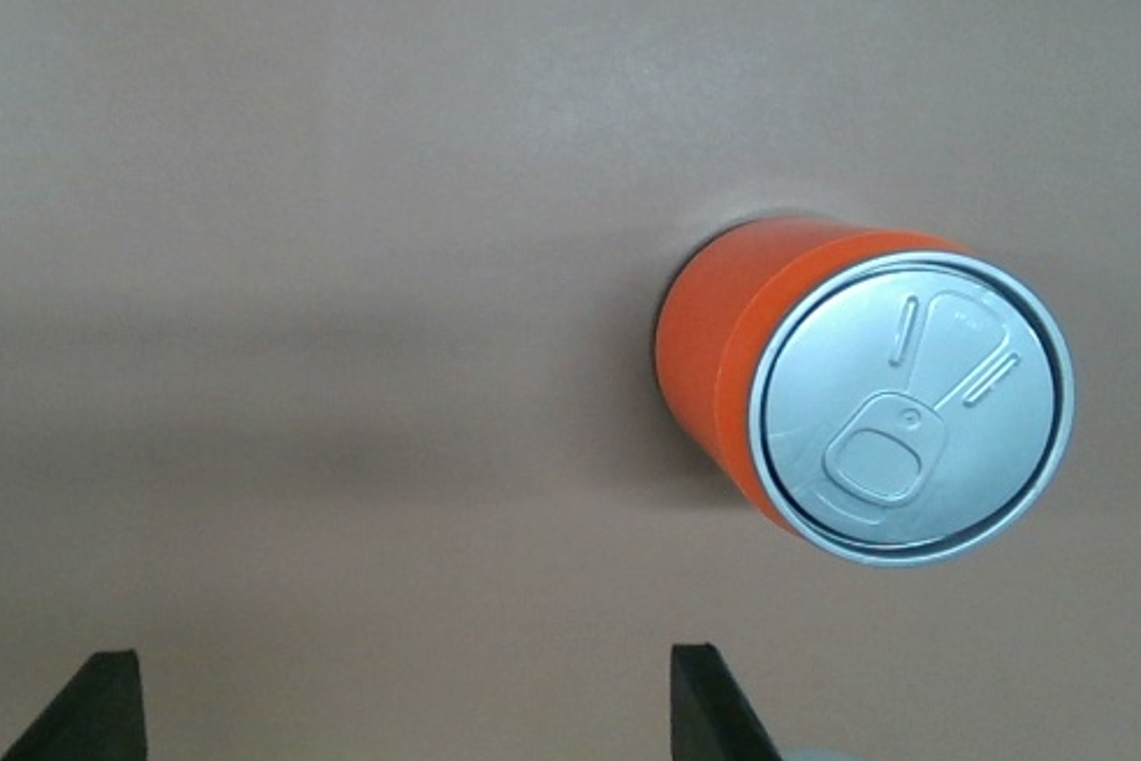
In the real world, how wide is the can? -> Around 6.4 inches across.
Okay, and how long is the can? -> It's 9.7 inches long.
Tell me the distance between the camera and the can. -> 17.4 inches.
